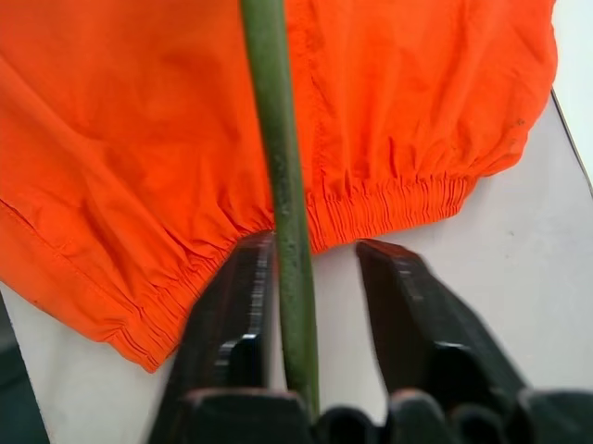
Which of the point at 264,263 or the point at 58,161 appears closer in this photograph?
the point at 264,263

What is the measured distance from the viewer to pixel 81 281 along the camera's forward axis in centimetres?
16.2

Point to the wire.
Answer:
(279, 139)

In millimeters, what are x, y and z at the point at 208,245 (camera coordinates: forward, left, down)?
(173, 40, 11)

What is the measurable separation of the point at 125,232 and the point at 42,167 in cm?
4.8

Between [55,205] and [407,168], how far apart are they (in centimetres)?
16.9

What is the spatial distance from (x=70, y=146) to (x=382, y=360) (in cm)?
16.0

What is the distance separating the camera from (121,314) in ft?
0.537

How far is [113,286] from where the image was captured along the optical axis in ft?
0.545

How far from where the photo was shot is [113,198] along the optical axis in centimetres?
16.5

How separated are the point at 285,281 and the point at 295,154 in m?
0.028

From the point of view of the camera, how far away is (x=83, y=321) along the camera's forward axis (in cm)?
16.1

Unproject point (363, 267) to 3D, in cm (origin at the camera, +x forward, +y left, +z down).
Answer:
(8.9, -1.7, 1.1)

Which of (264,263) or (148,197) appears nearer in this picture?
(264,263)

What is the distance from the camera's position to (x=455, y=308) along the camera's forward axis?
6.6cm

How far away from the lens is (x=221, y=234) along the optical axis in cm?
17.3

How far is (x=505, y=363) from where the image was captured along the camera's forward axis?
0.061m
